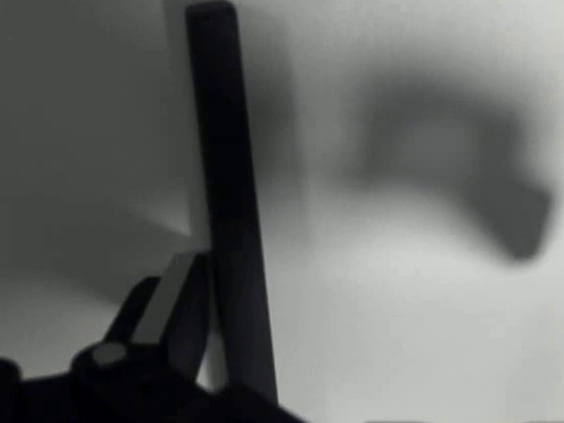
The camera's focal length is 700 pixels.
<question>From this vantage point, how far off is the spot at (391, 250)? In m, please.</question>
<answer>Roughly 0.16 meters from the viewpoint.</answer>
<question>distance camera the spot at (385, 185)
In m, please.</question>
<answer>0.15 meters or so.</answer>
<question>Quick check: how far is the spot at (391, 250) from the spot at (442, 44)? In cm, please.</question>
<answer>Straight line: 5 centimeters.</answer>
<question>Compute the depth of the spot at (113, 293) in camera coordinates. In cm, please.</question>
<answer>Estimated at 15 centimeters.</answer>
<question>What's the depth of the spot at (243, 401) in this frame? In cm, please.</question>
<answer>The spot at (243, 401) sits about 10 centimeters away.</answer>
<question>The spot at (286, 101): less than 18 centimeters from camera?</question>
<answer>yep</answer>
